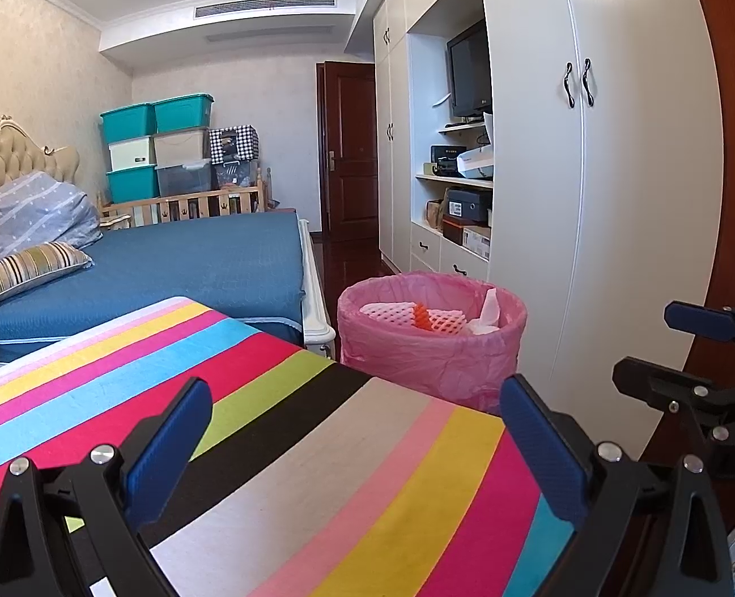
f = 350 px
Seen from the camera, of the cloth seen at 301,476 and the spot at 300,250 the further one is the spot at 300,250.
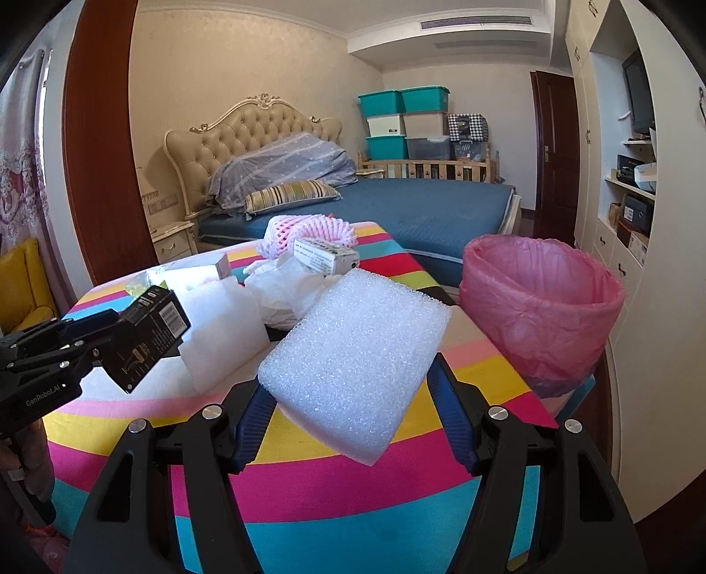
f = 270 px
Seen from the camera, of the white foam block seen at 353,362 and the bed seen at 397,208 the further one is the bed.
